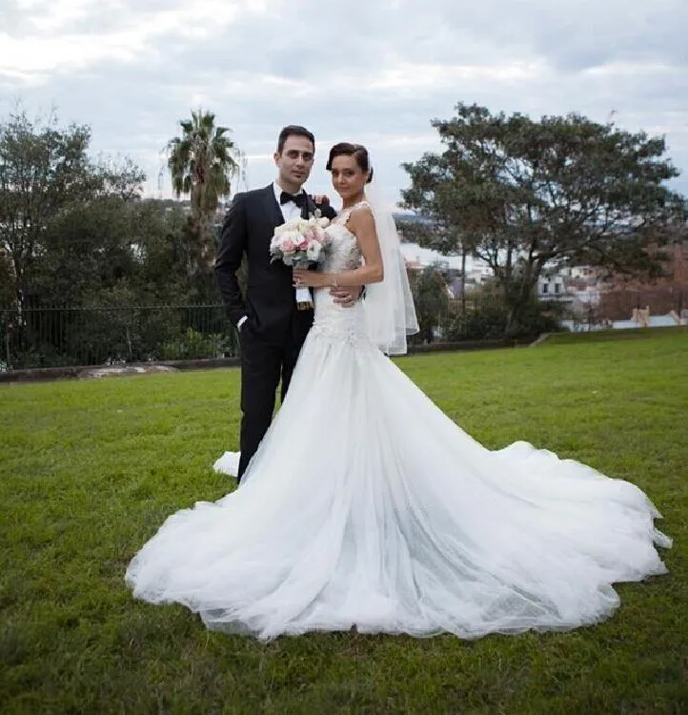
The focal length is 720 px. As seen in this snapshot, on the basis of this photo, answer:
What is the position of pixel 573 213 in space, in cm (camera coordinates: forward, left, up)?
(2014, -644, 406)

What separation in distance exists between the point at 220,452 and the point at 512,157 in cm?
1669

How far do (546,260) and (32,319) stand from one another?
551 inches

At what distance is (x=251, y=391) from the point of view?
15.0 feet

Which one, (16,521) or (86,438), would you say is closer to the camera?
(16,521)

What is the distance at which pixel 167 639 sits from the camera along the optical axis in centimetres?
299

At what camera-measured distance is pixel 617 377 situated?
10.2 metres

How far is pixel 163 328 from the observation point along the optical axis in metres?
15.9

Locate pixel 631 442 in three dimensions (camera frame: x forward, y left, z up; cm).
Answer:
(627, -251, -75)

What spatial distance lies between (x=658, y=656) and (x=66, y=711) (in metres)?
2.26

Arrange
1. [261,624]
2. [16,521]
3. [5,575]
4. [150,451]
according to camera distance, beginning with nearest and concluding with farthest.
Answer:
[261,624] → [5,575] → [16,521] → [150,451]

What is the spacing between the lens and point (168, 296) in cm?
1905

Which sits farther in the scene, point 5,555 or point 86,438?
point 86,438

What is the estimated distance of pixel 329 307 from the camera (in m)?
4.18

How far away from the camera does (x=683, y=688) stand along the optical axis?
2602 mm

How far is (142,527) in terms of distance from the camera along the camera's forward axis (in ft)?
14.1

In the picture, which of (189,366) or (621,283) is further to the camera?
(621,283)

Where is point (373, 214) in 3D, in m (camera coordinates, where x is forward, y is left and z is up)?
(4.07, -0.16, 0.81)

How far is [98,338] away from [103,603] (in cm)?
1296

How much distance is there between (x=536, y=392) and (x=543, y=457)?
159 inches

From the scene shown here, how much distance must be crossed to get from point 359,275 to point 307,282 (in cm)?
32

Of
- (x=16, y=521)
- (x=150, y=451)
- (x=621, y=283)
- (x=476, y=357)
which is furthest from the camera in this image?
(x=621, y=283)

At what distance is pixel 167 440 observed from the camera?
21.2 ft
